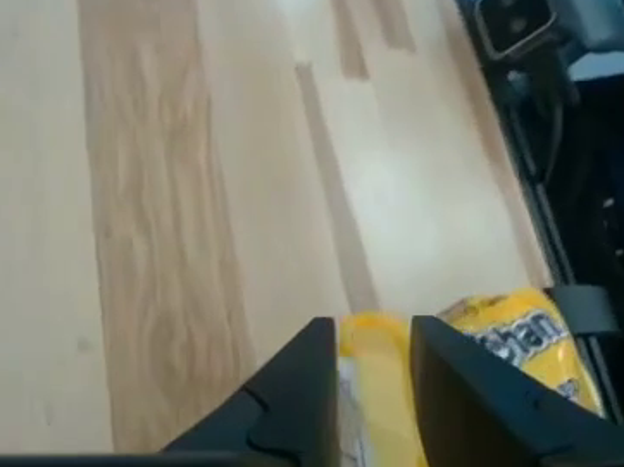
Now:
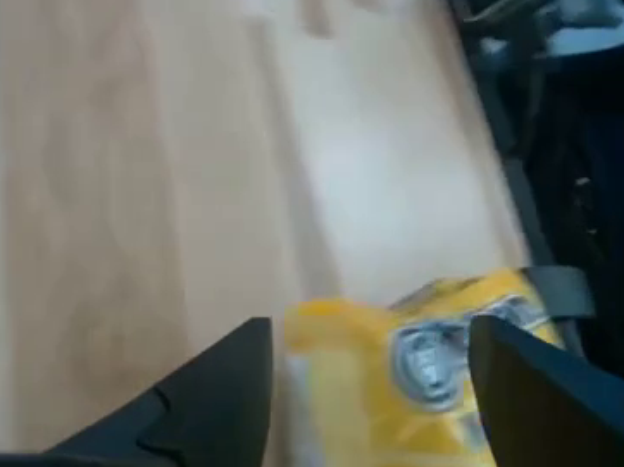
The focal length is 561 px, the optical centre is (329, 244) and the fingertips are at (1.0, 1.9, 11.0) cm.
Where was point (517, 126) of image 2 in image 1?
[540, 154]
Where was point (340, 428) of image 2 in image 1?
[385, 424]
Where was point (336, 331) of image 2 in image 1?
[381, 341]
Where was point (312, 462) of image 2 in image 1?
[360, 454]
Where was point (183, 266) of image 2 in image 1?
[245, 285]
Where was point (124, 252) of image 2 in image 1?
[195, 272]
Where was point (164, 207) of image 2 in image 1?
[227, 234]
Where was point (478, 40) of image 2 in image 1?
[502, 76]
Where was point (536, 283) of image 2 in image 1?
[558, 301]
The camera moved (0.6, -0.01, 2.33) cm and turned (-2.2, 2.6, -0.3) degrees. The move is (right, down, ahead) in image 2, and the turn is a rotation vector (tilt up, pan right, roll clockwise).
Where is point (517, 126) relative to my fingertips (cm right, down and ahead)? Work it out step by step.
In image 1: (540, 154)
Lens distortion: small
With the camera's turn undone = (540, 154) rotated by (2.2, -2.6, 0.3) degrees = (513, 134)
Shift in y = 134 - 126 = 8 px, too small to triangulate
Estimated depth ≈ 31.1 cm
Right of the camera = (x - centre x) × depth / focal length = (517 - 329) × 31.1 / 561 = 10.4 cm
Down from the camera = (y - centre y) × depth / focal length = (126 - 244) × 31.1 / 561 = -6.5 cm
Offset = (right, down, depth) - fingertips = (10.4, -6.5, 31.1) - (1.0, 1.9, 11.0) = (9.4, -8.4, 20.1) cm
Between the fingers? no
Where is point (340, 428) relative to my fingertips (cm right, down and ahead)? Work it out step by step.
In image 1: (385, 424)
Lens distortion: small
With the camera's turn undone = (385, 424) rotated by (2.2, -2.6, 0.3) degrees = (358, 400)
Shift in y = 400 - 428 = -28 px
Pixels from centre = 400 - 244 = 156 px
Depth = (focal length × move down - pixels from centre × move ahead) / shift = (561 × (-0.01) - 156 × 2.33) / (-28) = (-5.61 - 363.48) / (-28) = -369.09 / (-28) = 13.2 cm
Right of the camera = (x - centre x) × depth / focal length = (340 - 329) × 13.2 / 561 = 0.3 cm
Down from the camera = (y - centre y) × depth / focal length = (428 - 244) × 13.2 / 561 = 4.3 cm
Offset = (right, down, depth) - fingertips = (0.3, 4.3, 13.2) - (1.0, 1.9, 11.0) = (-0.7, 2.4, 2.2) cm
Between the fingers? no
